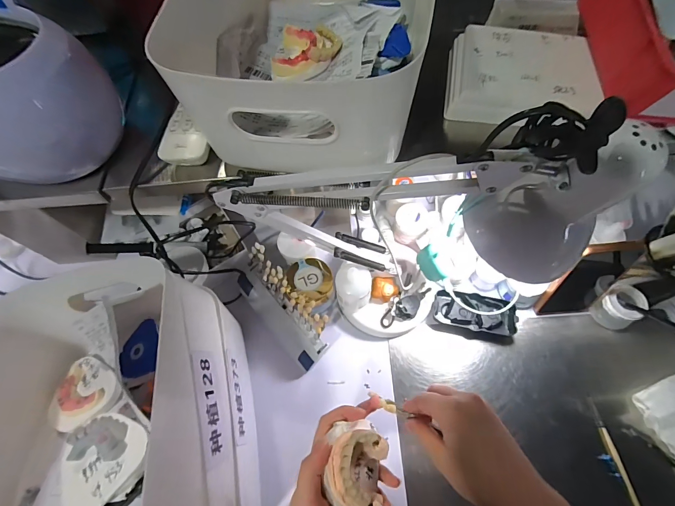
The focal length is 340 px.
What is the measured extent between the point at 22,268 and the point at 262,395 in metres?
0.51

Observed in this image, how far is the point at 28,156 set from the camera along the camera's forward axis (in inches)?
13.09

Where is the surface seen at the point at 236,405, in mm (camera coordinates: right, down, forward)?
(-110, 165, 372)

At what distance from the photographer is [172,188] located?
0.54m

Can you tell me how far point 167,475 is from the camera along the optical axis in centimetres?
22.9

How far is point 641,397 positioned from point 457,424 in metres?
0.34

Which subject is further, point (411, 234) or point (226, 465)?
point (411, 234)

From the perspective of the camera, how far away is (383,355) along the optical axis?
487 mm

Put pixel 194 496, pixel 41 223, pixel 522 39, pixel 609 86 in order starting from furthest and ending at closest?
1. pixel 41 223
2. pixel 522 39
3. pixel 609 86
4. pixel 194 496

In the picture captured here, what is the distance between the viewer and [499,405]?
1.477 ft

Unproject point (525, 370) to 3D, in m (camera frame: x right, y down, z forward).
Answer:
(0.257, 0.160, 0.467)

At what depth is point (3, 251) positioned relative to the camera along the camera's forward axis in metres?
0.59

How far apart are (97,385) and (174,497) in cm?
20.8

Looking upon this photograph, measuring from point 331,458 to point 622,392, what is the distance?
42.2 cm

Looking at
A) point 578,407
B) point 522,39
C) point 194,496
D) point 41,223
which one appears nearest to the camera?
point 194,496

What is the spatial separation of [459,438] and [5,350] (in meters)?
0.43

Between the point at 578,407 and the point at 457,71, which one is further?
the point at 578,407

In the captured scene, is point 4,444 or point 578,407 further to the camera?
point 578,407

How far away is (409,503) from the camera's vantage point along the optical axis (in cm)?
40.9

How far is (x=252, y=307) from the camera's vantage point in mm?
520

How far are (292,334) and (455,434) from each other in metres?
0.26

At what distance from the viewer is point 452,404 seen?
274 millimetres

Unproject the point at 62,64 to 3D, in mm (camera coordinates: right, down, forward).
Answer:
(-234, -161, 292)
